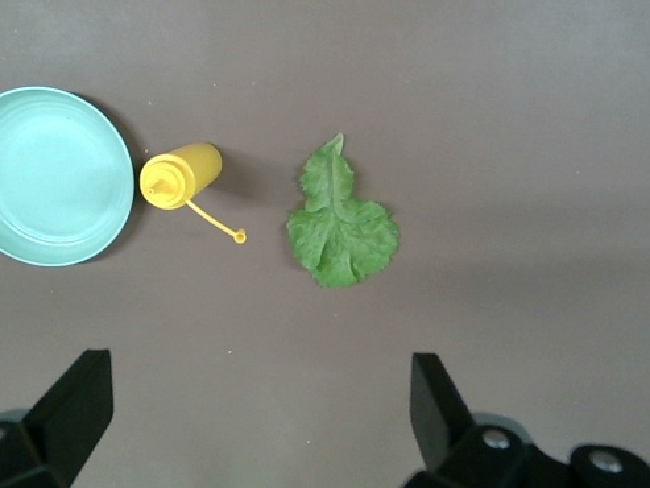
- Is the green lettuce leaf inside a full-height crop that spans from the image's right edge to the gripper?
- Yes.
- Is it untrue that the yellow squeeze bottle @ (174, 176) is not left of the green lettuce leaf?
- Yes.
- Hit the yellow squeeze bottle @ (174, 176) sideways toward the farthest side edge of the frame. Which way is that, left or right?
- Right.
